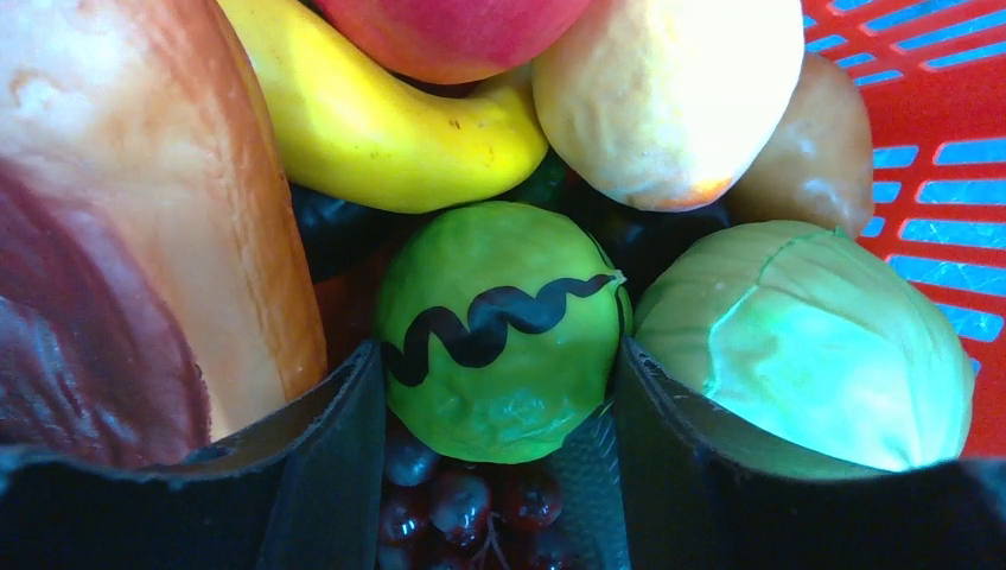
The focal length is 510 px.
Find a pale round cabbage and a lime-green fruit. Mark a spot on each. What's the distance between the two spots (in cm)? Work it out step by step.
Pale round cabbage: at (787, 325), depth ≈ 11.9 cm
Lime-green fruit: at (504, 308), depth ≈ 11.8 cm
Offset in the image plane ≈ 6.6 cm
Depth offset = 11.9 - 11.8 = 0.1 cm
Distance = sqrt(offset in the image plane^2 + depth offset^2) = sqrt(6.6^2 + 0.1^2) = 6.6 cm
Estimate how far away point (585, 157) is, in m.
0.146
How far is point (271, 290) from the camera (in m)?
0.093
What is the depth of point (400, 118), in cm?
11.5
